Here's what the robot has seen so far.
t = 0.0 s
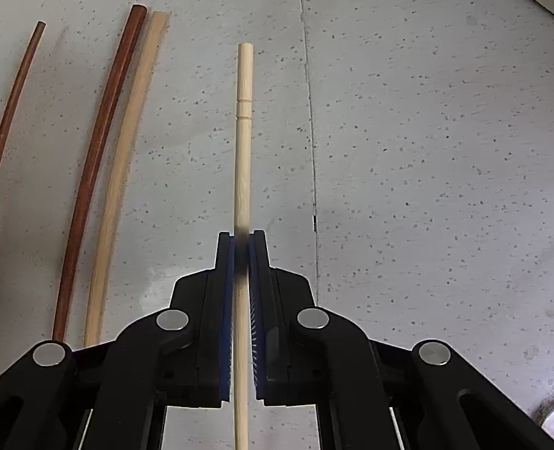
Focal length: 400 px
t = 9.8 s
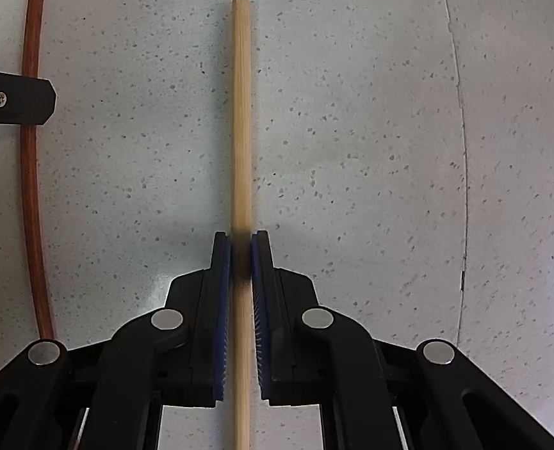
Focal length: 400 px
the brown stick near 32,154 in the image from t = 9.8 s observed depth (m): 0.147
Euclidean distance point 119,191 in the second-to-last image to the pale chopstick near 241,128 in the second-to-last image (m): 0.081
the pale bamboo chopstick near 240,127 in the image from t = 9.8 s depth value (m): 0.136
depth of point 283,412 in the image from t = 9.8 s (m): 0.136
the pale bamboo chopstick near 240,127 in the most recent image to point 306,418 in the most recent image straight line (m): 0.110
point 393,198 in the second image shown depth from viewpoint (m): 0.134
